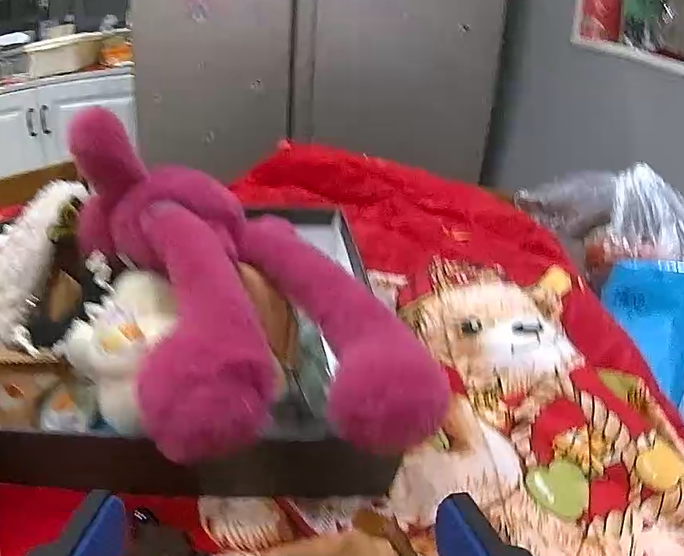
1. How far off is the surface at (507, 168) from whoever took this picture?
121.8 cm
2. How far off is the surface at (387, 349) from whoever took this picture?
16.6 cm
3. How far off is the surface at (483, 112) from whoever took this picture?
118.6 cm
